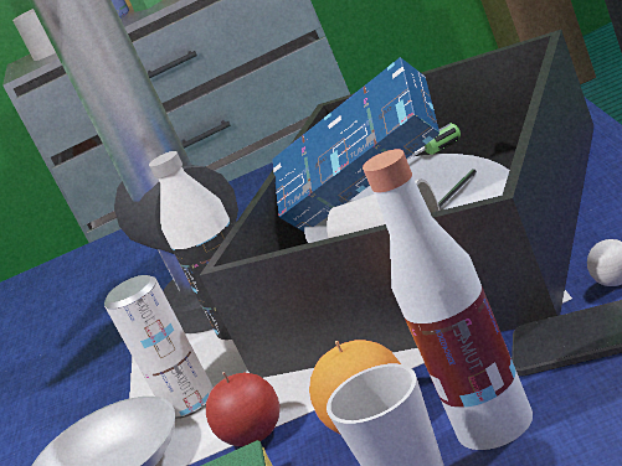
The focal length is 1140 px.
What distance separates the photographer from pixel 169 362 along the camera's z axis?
1049 millimetres

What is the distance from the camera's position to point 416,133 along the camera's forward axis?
109.9 cm

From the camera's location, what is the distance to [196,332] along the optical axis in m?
1.232

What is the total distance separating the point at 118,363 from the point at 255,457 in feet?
1.272

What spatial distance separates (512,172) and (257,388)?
28.1 cm

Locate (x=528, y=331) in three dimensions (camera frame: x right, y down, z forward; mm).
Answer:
(180, 82, 950)

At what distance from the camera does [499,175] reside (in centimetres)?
118.8

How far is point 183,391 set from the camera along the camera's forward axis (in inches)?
41.76

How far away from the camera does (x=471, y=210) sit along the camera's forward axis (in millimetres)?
932

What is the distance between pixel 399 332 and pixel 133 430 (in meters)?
0.271

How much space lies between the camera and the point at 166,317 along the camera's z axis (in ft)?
3.428

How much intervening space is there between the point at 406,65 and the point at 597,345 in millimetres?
376

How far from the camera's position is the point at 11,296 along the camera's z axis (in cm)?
159.9

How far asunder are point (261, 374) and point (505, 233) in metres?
0.287

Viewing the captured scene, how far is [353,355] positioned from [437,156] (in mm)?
410

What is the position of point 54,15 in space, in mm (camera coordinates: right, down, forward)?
(-252, -214, 1116)

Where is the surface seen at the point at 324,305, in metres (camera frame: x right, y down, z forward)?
(0.012, 0.065, 1.020)

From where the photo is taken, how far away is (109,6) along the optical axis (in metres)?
1.139
